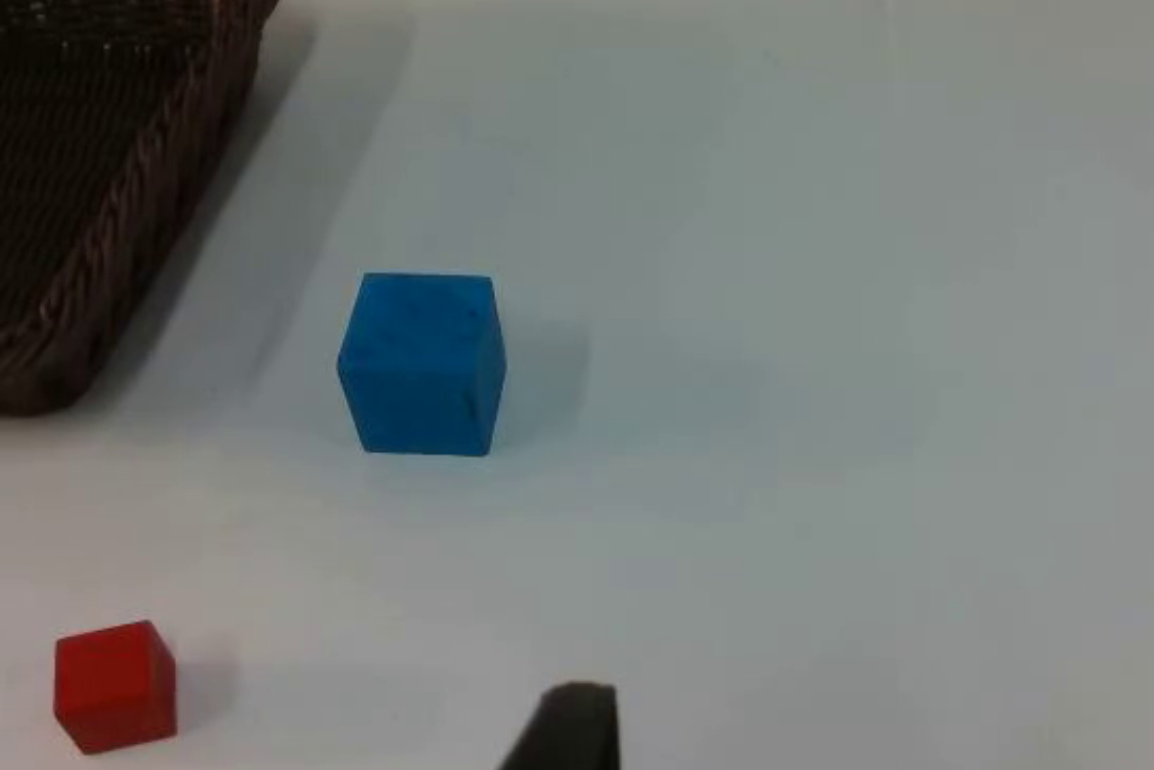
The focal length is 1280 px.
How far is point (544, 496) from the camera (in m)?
0.486
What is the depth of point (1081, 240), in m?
0.575
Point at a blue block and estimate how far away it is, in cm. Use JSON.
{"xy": [419, 356], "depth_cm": 46.7}
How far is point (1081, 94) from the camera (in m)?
0.643
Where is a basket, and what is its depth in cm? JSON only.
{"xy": [134, 11], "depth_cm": 63.7}
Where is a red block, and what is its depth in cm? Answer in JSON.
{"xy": [115, 673], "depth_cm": 40.8}
